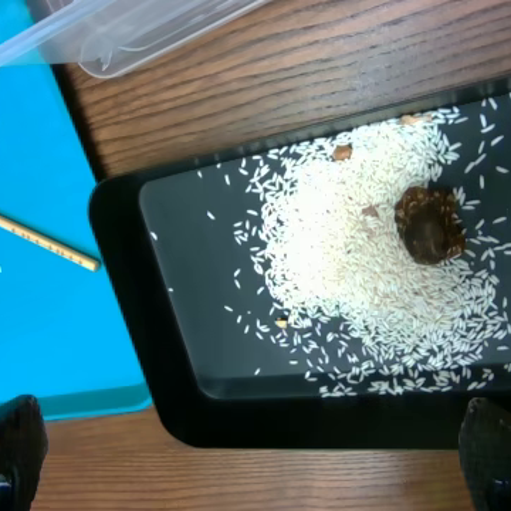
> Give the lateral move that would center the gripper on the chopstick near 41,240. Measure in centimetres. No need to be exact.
16 cm left
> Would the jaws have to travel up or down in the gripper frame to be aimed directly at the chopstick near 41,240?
down
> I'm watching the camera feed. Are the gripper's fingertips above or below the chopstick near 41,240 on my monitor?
below
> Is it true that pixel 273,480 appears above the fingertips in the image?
no
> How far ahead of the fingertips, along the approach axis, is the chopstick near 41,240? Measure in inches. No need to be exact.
9 in
